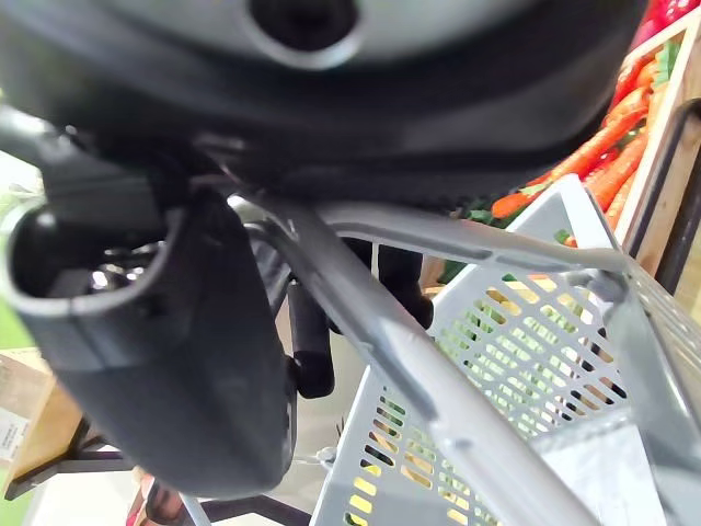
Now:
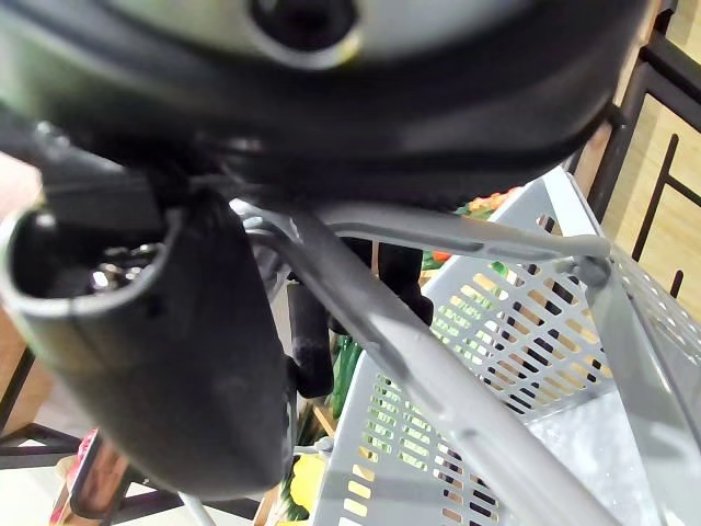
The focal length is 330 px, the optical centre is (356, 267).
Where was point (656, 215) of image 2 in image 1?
out of view
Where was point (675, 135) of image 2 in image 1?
out of view
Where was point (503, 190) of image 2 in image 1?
on the gripper
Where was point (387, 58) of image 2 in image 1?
on the gripper
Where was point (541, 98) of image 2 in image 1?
on the gripper
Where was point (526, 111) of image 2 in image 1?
on the gripper
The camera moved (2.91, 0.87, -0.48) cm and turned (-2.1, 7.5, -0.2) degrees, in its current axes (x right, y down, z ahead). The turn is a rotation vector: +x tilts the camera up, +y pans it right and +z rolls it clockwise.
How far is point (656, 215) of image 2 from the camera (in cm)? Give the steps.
Same point in image 1: out of view, so can't triangulate
Depth: about 50.4 cm
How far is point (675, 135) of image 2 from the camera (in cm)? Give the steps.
Same point in image 1: out of view, so can't triangulate
Depth: about 50.1 cm
